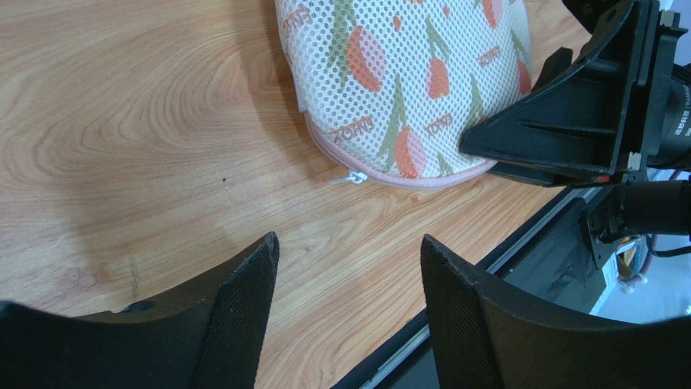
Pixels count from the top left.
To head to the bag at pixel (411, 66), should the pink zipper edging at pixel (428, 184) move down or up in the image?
up
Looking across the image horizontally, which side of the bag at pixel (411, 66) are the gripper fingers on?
left
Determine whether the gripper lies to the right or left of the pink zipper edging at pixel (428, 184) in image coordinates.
left
